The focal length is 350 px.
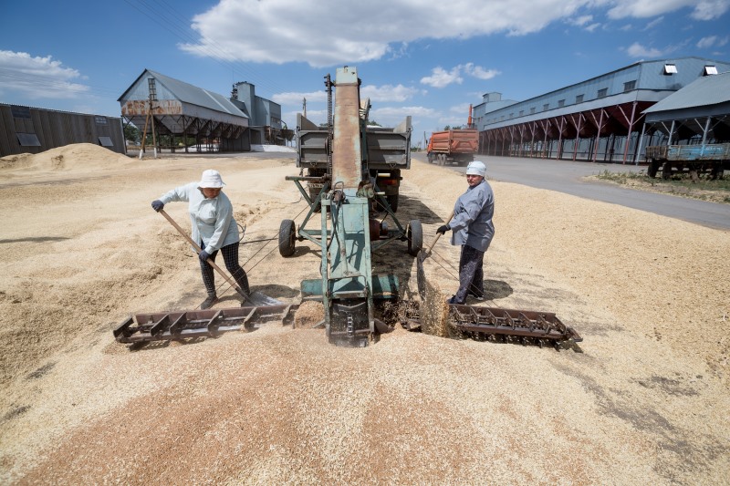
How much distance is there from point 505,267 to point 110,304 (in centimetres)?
612

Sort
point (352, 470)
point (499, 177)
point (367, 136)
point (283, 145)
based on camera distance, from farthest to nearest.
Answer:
point (283, 145) > point (499, 177) > point (367, 136) > point (352, 470)

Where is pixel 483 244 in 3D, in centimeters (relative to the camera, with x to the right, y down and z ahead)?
(145, 2, 431)

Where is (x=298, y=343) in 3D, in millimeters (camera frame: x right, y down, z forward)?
(-606, 920, 3219)

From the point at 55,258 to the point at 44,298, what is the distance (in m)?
1.60

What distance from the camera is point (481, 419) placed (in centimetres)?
244

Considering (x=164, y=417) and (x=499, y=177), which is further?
(x=499, y=177)

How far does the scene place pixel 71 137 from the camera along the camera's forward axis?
75.4 ft

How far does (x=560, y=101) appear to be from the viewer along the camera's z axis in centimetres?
3550

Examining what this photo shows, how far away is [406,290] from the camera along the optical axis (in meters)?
5.06

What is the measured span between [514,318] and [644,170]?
23.1 metres

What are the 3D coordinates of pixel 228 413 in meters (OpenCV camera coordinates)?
(-0.93, 1.16, 2.38)

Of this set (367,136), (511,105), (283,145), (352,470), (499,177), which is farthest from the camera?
(283,145)

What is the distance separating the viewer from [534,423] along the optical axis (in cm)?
247

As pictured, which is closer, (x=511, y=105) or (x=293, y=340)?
(x=293, y=340)

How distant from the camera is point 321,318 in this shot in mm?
3695

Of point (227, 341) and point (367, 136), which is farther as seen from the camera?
point (367, 136)

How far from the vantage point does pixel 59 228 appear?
7.41 metres

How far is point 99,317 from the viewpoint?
4316mm

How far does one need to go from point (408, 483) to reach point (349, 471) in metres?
0.34

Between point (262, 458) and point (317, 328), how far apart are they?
155 centimetres

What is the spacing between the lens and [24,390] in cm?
297

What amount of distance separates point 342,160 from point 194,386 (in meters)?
3.23
